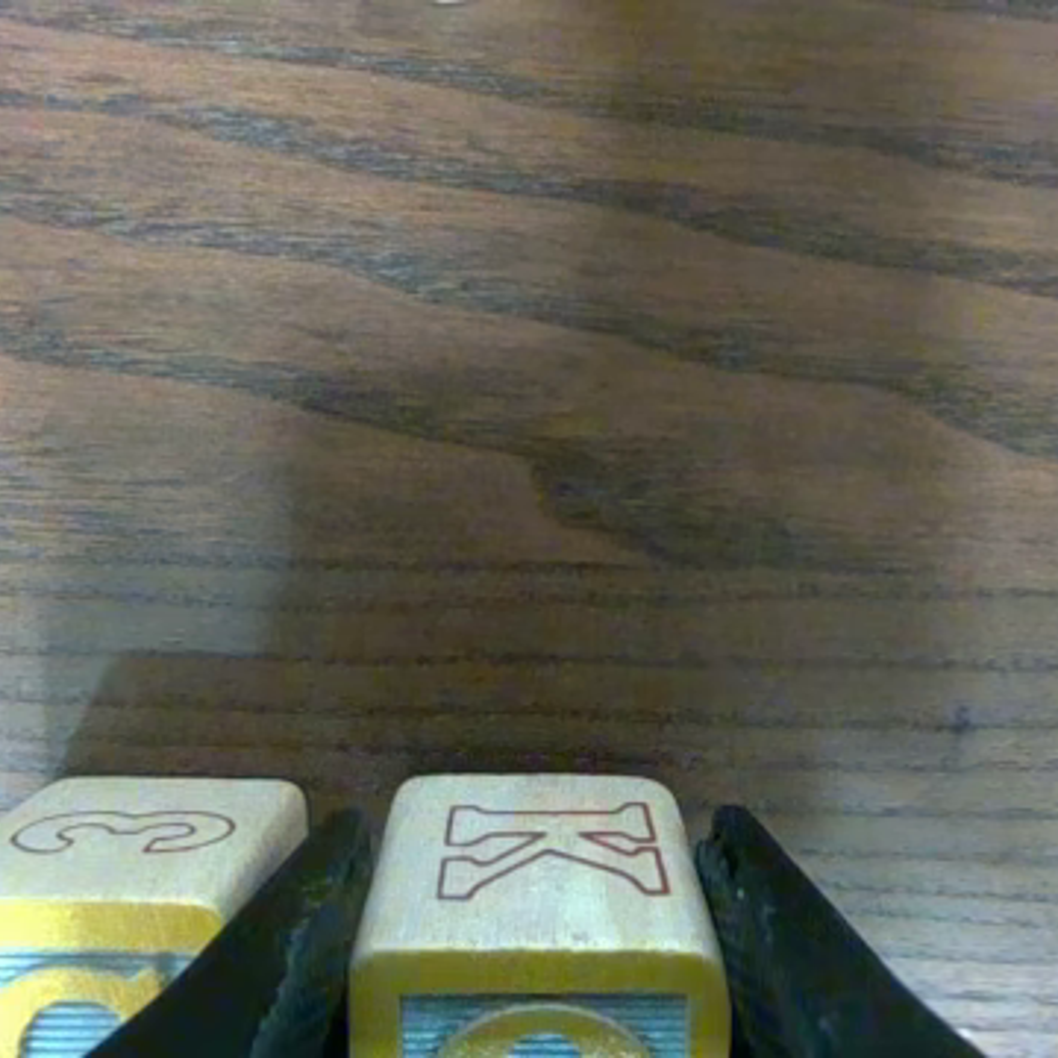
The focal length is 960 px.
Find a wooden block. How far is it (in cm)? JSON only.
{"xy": [536, 938], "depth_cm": 7.1}
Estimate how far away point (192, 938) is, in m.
0.077
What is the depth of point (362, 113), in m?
0.101
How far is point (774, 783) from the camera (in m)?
0.106
